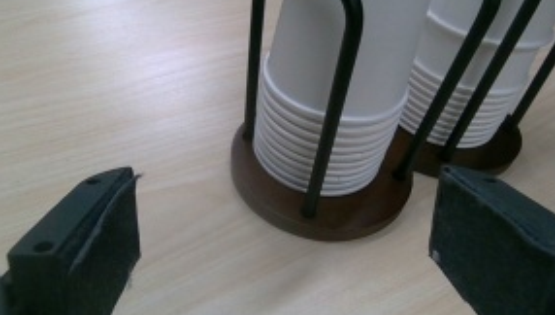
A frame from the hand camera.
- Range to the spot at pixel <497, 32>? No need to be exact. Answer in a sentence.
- From the lens, the spot at pixel <497, 32> is about 225 millimetres away.
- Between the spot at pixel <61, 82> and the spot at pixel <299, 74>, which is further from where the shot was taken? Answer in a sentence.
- Given the spot at pixel <299, 74> and the spot at pixel <61, 82>, the farther one from the lens is the spot at pixel <61, 82>.
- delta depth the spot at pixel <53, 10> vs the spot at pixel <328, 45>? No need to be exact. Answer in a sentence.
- The extra depth of the spot at pixel <53, 10> over the spot at pixel <328, 45> is 187 millimetres.
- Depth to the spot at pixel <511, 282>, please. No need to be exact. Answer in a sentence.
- Along the camera's viewing axis, the spot at pixel <511, 282> is 78 millimetres out.
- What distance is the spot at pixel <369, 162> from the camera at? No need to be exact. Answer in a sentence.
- The camera is separated from the spot at pixel <369, 162> by 220 millimetres.
